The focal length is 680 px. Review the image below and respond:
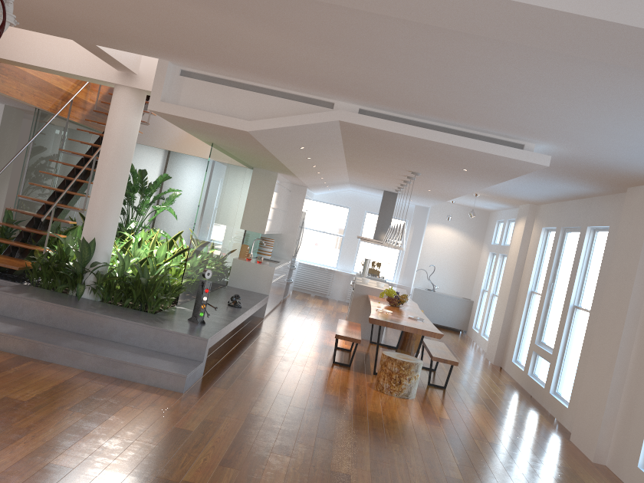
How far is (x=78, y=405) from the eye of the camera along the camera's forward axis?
4.88m

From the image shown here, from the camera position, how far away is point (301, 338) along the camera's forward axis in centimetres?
961

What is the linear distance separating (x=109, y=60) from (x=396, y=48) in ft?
12.0

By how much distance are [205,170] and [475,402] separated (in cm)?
593

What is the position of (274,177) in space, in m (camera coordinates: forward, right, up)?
(10.62, -0.73, 1.00)

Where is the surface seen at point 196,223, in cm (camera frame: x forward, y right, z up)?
(779, -143, 21)

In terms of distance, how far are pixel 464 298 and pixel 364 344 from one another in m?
5.14

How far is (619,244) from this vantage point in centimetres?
690

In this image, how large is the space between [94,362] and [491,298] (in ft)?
29.6

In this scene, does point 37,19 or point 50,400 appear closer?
point 50,400

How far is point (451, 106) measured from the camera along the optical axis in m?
5.05

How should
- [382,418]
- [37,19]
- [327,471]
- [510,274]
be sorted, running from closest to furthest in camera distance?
[327,471] → [37,19] → [382,418] → [510,274]

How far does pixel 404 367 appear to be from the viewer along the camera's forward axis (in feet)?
23.9

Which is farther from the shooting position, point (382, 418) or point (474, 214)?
point (474, 214)

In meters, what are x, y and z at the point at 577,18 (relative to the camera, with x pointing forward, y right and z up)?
(2.58, 0.98, 0.86)

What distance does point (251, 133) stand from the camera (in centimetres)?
591

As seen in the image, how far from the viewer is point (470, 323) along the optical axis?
14446 mm

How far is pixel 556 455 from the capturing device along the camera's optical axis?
6378 mm

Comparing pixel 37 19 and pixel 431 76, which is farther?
pixel 37 19

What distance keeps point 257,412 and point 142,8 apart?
325 cm

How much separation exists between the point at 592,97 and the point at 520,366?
22.8 ft

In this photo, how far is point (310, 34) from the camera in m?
3.95

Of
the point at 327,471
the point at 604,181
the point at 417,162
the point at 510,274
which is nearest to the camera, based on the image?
the point at 327,471
